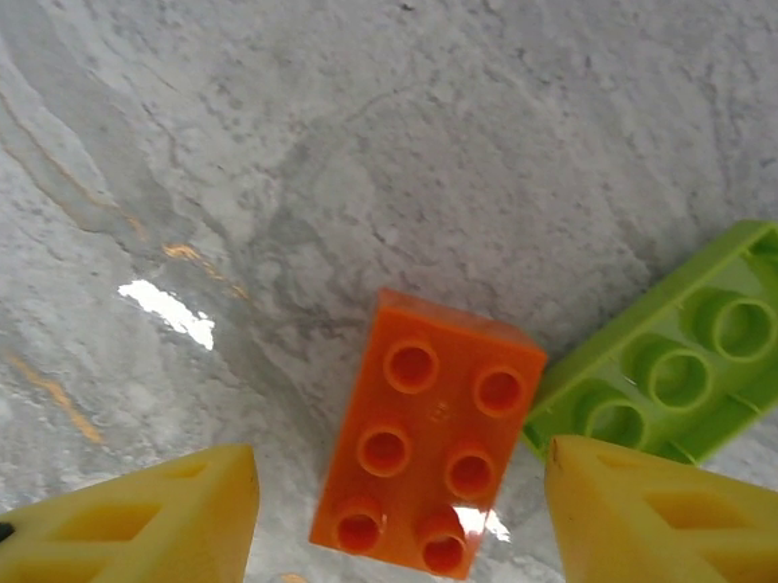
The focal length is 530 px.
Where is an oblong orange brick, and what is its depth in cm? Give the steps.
Pixel: (434, 434)
Opposite edges: (345, 414), (508, 461)
Apparent size = √((508 - 345)² + (461 - 414)²) = 170 px
Physical size ≈ 3.1 cm
Depth = focal length · physical size / apparent size = 530 · 3.1 / 170 = 9.7 cm
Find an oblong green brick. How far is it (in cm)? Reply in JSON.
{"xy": [683, 374], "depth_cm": 10.6}
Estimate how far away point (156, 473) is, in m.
0.08
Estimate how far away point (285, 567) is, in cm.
11.9
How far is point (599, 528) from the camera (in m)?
0.07
